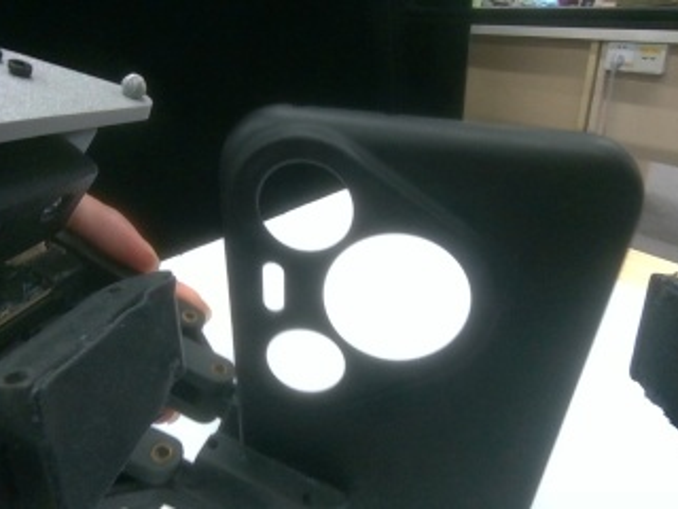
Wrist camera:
Between the surface at (x=314, y=418) and the surface at (x=397, y=172), the one that lies farther from the camera is the surface at (x=314, y=418).
From the camera's viewpoint, the closer of the surface at (x=643, y=136) and the case at (x=422, y=319) is the case at (x=422, y=319).
The estimated depth of the surface at (x=445, y=304) from the camera is 7.3 centimeters.
The distance from the camera to the surface at (x=640, y=83) comes out to 135.4 centimeters.
The distance between the lens and the surface at (x=560, y=474) is 23.2 centimeters.
